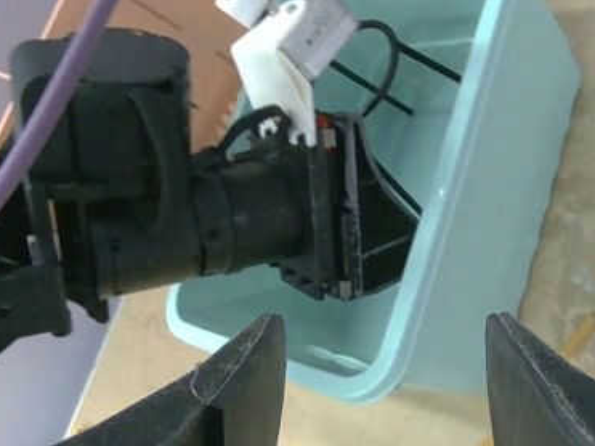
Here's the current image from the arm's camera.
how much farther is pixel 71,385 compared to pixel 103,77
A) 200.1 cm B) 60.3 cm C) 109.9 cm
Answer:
B)
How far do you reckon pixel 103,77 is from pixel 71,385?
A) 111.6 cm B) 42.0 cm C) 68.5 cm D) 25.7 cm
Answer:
C)
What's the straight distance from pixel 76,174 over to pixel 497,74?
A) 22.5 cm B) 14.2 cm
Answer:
A)
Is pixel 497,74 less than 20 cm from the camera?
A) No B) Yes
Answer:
A)
